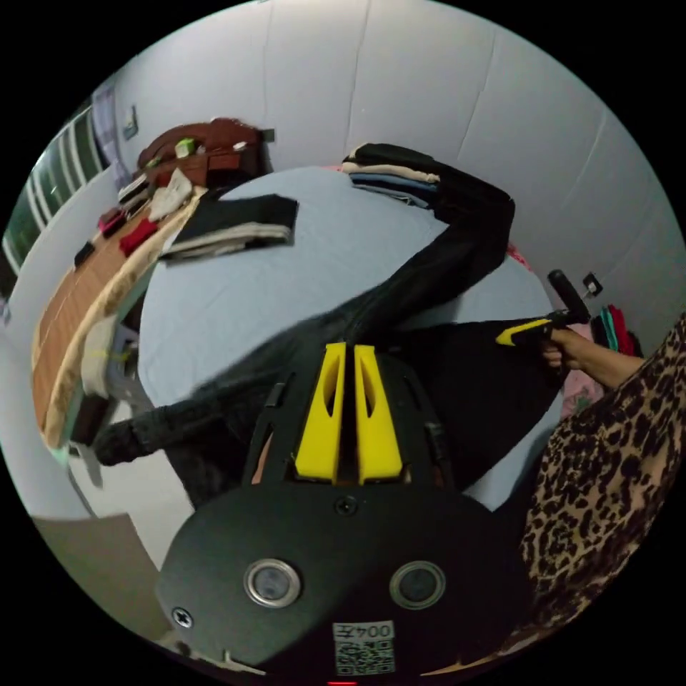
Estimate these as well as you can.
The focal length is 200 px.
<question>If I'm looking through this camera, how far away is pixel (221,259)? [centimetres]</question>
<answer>about 38.5 centimetres</answer>
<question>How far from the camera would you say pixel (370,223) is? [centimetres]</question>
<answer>about 55.2 centimetres</answer>
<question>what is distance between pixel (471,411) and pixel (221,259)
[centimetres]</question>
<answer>about 61.3 centimetres</answer>
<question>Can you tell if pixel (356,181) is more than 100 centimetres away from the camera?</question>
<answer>no</answer>
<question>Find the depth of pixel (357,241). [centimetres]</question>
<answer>about 48.6 centimetres</answer>
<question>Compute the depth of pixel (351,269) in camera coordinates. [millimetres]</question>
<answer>about 428 millimetres</answer>
